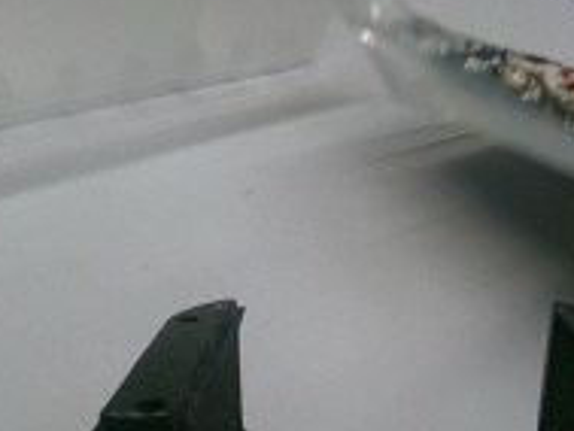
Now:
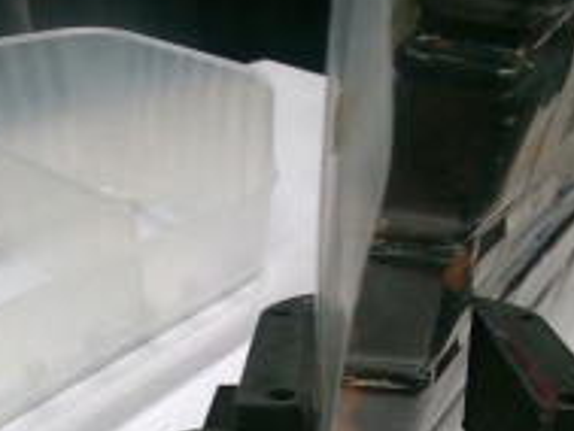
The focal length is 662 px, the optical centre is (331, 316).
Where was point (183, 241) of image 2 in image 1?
out of view
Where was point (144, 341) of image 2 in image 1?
[182, 88]
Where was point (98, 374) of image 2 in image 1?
[130, 106]
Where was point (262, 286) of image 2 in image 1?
[311, 76]
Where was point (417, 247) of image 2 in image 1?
moved
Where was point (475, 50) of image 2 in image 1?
moved
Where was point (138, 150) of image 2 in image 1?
out of view
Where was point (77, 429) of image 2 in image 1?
[100, 148]
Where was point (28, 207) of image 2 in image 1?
out of view
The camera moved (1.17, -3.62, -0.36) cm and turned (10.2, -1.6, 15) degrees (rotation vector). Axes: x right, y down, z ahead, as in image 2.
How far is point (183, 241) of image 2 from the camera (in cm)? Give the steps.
Match in image 1: out of view, so can't triangulate
Estimated depth ≈ 27.1 cm
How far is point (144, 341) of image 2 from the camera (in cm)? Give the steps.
Match in image 1: (182, 88)
Lens distortion: small
Without the rotation = (182, 88) rotated by (-10.2, 1.6, -15) degrees = (170, 254)
Parallax in y = 254 − 341 = -87 px
Pixels from centre = 254 − 316 = -62 px
Depth = (focal length × move down − pixels from centre × move ahead) / parallax = (662 × (-3.62) − (-62) × (-0.36)) / (-87) = (-2396.44 − 22.32) / (-87) = -2418.76 / (-87) = 27.8 cm
